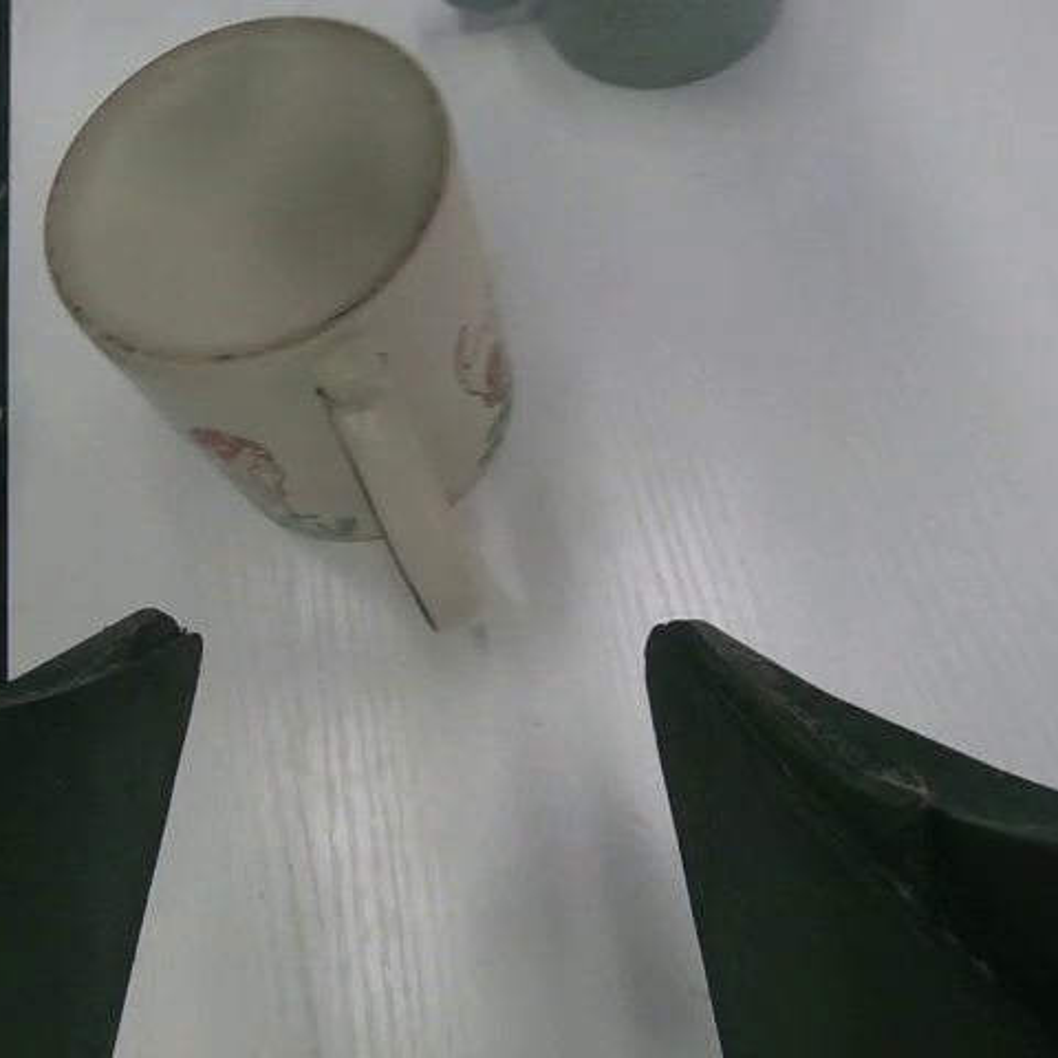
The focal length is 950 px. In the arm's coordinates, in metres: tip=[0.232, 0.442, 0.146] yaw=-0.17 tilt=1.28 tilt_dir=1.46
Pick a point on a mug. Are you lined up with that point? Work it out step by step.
Mug: pixel (263, 236)
Going straight down, the gripper lands at: (514, 767)
Offset right in the picture: about -0.039 m
Offset up in the picture: about 0.099 m
Picture right, in the arm's axes = (cos(yaw), sin(yaw)) = (cos(-0.17), sin(-0.17)) = (0.986, -0.169)
Picture up, in the arm's axes = (-sin(yaw), cos(yaw)) = (0.169, 0.986)
Move = offset right * picture right + offset up * picture up = -0.039 * (0.986, -0.169) + 0.099 * (0.169, 0.986) = (-0.022, 0.104) m
New position = tip + move = (0.232, 0.442) + (-0.022, 0.104) = (0.210, 0.546) m
Length of the move = sqrt((-0.022)^2 + 0.104^2) = 0.106 m
Lined up (within 0.02 m)? 0.106 >= 0.02, so no
